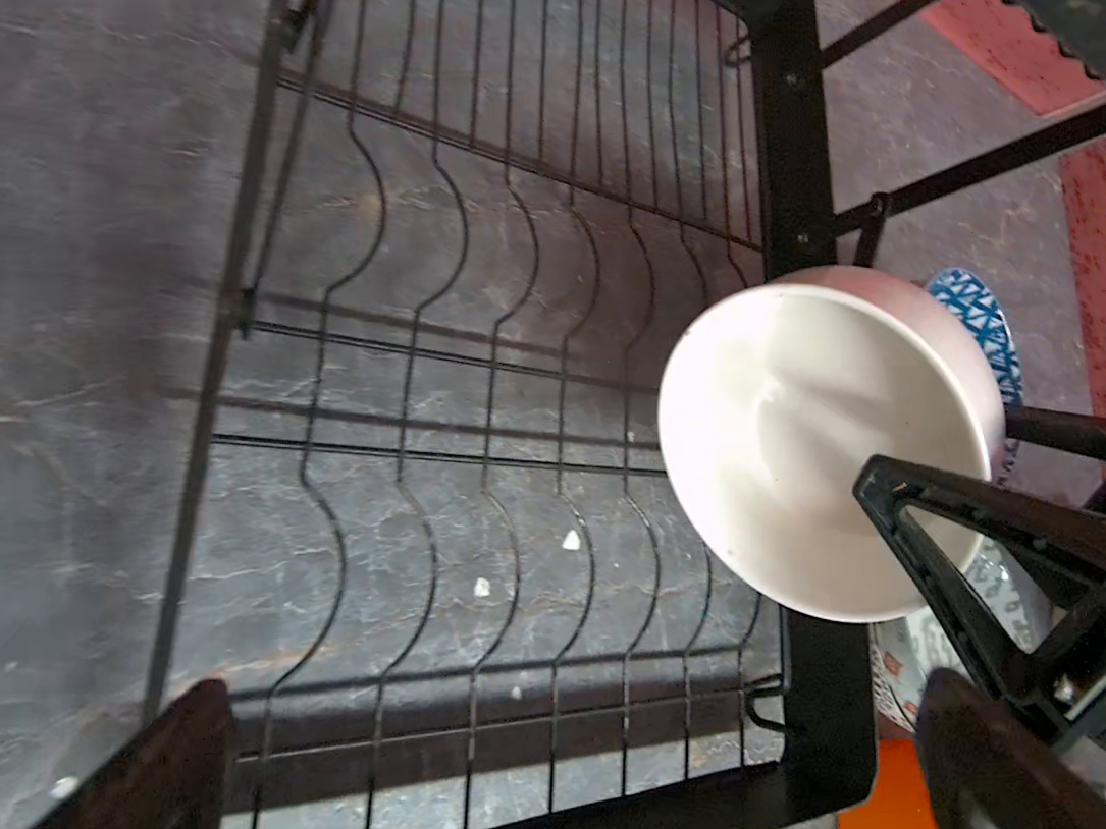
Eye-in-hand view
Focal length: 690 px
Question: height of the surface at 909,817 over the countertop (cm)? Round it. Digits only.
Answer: 4

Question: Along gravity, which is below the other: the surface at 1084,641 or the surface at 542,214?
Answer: surface at 542,214

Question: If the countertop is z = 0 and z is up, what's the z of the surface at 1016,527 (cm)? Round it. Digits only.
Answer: 19

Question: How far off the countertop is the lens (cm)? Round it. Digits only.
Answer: 28

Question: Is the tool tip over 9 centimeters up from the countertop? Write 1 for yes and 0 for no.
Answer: 1

